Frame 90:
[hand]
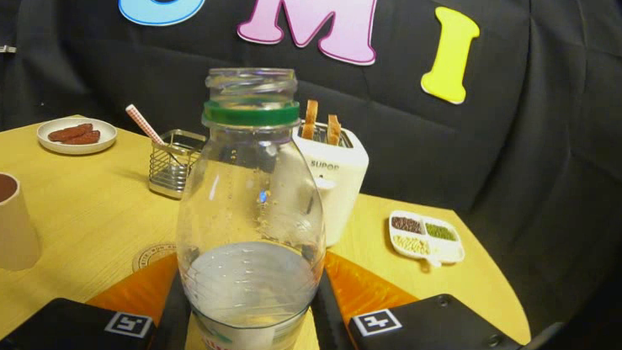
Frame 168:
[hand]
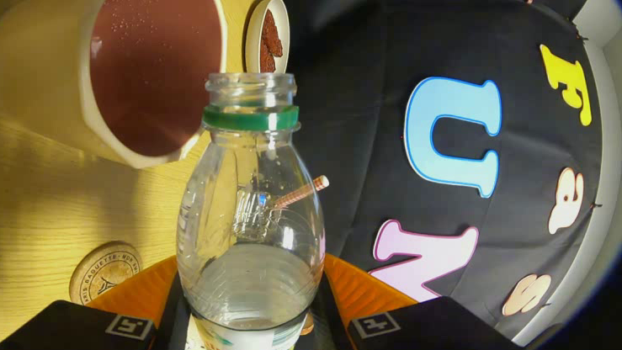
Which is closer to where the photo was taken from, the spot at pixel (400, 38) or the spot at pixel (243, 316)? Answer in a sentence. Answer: Of the spot at pixel (400, 38) and the spot at pixel (243, 316), nearest the camera position is the spot at pixel (243, 316).
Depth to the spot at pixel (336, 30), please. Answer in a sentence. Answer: Along the camera's viewing axis, the spot at pixel (336, 30) is 0.665 metres out.
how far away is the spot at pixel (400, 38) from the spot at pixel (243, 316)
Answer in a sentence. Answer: From the spot at pixel (243, 316) to the spot at pixel (400, 38) it is 0.788 metres.
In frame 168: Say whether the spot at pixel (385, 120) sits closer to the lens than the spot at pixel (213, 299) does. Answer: no
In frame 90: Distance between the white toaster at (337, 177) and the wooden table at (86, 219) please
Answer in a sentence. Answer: distance from the white toaster at (337, 177) to the wooden table at (86, 219) is roughly 0.335 metres
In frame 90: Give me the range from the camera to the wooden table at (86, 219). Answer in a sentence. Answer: As far as I can tell, the wooden table at (86, 219) is 0.272 metres from the camera.
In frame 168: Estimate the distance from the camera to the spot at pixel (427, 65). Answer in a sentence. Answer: The distance between the camera and the spot at pixel (427, 65) comes out to 0.634 metres.
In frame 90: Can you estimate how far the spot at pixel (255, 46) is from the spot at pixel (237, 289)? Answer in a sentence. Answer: From the spot at pixel (237, 289) to the spot at pixel (255, 46) it is 0.624 metres.
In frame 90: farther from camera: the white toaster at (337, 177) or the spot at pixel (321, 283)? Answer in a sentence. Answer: Depth comparison of the white toaster at (337, 177) and the spot at pixel (321, 283): the farther is the white toaster at (337, 177).
